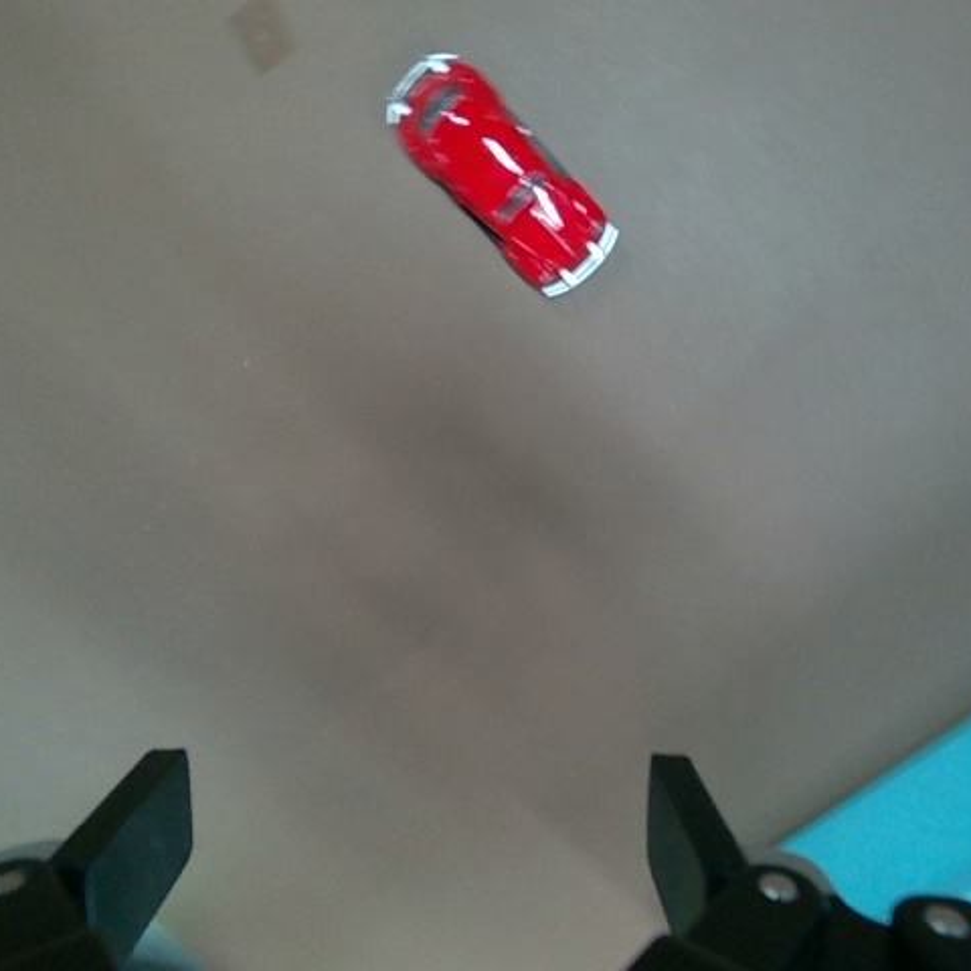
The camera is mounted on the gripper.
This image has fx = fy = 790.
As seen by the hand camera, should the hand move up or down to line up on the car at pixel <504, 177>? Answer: Up
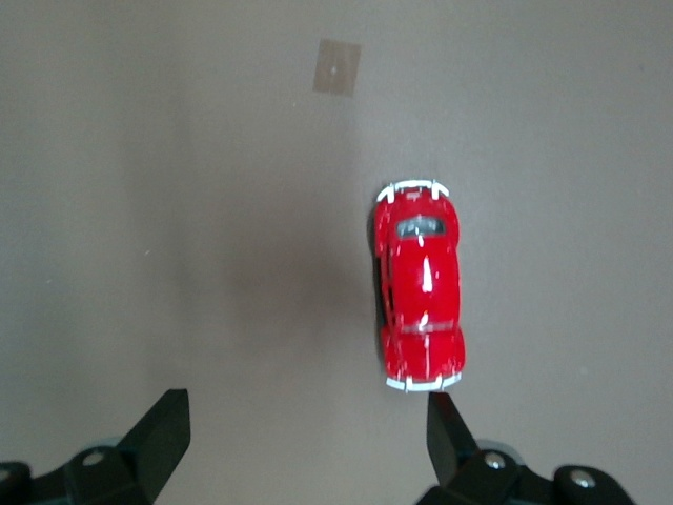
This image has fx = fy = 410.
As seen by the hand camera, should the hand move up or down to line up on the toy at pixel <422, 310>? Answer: Up
